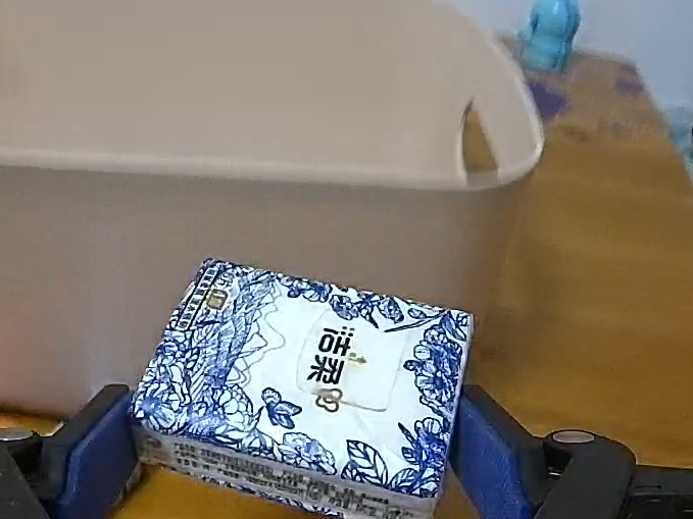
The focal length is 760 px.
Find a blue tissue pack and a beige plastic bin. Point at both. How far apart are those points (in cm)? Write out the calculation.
Blue tissue pack: pixel (313, 396), depth ≈ 13.1 cm
Beige plastic bin: pixel (64, 102), depth ≈ 39.9 cm
Difference across the image ≈ 16.2 cm
Depth difference = 39.9 − 13.1 = 26.8 cm
Distance = √(difference across the image² + depth difference²) = √(16.2² + 26.8²) = 31.3 cm
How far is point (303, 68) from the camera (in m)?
0.384
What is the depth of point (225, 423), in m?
0.127
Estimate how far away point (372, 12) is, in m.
0.368
